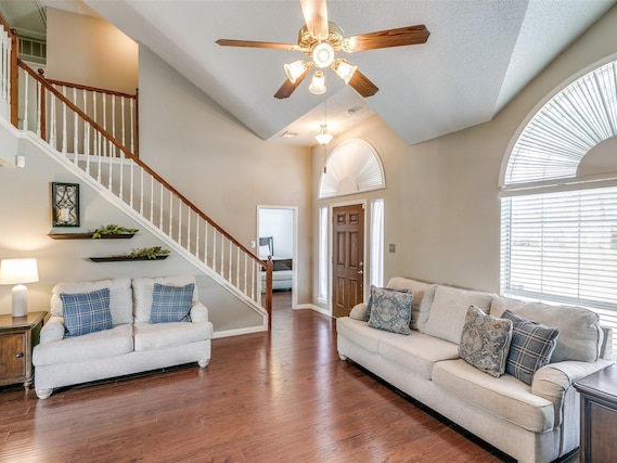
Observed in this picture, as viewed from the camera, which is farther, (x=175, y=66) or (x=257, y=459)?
(x=175, y=66)

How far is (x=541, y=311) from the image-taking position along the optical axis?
2807 mm

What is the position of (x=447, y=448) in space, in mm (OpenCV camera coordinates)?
(1043, 1636, 2451)

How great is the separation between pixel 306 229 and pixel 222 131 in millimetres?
2537

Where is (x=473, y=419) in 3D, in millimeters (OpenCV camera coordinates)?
(1264, 1444, 2506)

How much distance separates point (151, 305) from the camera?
4.01m

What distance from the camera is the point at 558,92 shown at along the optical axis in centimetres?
298

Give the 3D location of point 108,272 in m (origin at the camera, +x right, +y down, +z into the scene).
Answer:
(-2.66, 0.55, 4.19)

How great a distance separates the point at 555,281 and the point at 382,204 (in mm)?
2521

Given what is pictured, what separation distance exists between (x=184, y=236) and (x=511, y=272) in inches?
183

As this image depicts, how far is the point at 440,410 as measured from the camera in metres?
2.76

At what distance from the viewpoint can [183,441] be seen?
2447 millimetres

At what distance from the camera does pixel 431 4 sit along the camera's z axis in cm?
257

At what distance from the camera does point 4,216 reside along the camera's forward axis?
3.66 m

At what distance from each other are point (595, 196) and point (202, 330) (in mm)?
4121

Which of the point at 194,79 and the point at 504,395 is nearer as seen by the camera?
the point at 504,395

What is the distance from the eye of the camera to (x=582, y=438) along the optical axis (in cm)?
200

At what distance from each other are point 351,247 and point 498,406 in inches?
142

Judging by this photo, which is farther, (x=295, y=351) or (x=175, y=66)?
(x=175, y=66)

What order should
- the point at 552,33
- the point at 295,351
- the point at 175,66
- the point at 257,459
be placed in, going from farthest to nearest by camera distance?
1. the point at 175,66
2. the point at 295,351
3. the point at 552,33
4. the point at 257,459

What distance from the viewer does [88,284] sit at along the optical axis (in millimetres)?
3779

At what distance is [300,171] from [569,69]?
453 cm

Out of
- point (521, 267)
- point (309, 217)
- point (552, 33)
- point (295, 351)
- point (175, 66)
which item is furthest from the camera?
point (309, 217)
